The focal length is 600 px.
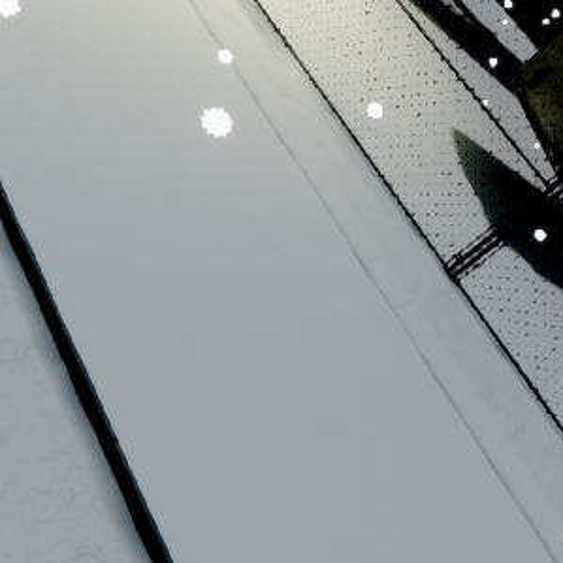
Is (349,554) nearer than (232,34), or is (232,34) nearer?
(349,554)

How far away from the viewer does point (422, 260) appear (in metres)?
6.05

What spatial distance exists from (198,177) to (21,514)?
7.61ft

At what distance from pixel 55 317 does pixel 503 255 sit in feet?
18.5

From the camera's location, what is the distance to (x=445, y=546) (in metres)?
3.94

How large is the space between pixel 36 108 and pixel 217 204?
4.20 ft

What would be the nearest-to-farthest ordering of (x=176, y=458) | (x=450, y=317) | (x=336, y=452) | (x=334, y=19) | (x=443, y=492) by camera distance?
1. (x=176, y=458)
2. (x=336, y=452)
3. (x=443, y=492)
4. (x=450, y=317)
5. (x=334, y=19)

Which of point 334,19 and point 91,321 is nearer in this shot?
point 91,321

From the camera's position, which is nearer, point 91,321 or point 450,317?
point 91,321

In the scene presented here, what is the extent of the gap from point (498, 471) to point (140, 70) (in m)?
4.10

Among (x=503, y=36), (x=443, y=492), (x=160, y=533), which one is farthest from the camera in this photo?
(x=503, y=36)

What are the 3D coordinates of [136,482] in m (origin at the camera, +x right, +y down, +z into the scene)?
(-0.64, 0.91, 3.26)

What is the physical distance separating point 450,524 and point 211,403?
1796 mm

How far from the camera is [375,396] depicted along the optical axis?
14.1 ft

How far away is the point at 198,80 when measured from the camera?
16.9 ft

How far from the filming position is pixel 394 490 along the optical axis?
3.95m

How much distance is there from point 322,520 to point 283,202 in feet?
7.71

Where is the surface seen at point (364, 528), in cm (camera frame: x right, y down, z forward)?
(50, 134, 367)

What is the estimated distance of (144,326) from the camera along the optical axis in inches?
140

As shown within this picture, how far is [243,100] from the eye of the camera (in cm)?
542

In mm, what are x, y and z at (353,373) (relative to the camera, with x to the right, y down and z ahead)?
(512, 603, 4300)

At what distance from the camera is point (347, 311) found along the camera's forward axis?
4.63 m

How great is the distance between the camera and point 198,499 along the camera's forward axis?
3210mm
